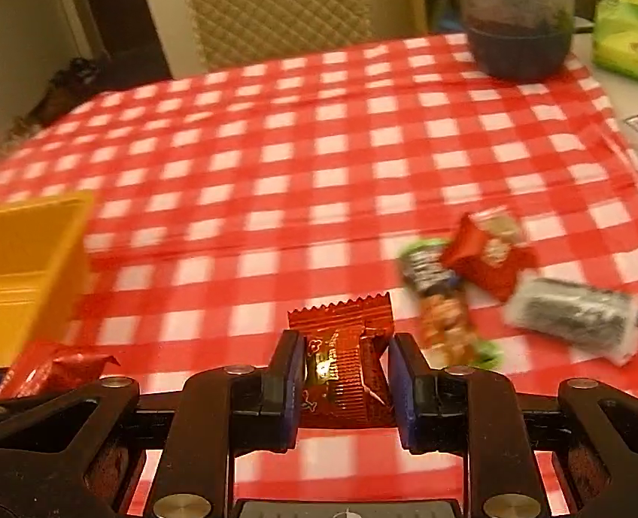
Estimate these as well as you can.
1. By what amount is the spot at 116,39 deeper than the spot at 636,371?
about 2887 mm
2. What's the camera depth reading for the spot at 554,439?
about 86 mm
3. Is distance camera to the spot at 195,88 smaller than 560 mm?
no
4. Is the spot at 208,199 more than 700 mm from where the picture was taken?
no
5. What's the depth of the spot at 573,407 in this frame?
about 81 mm
6. Judging from the image, how far is the spot at 116,39 from the spot at 573,407?
about 3648 mm
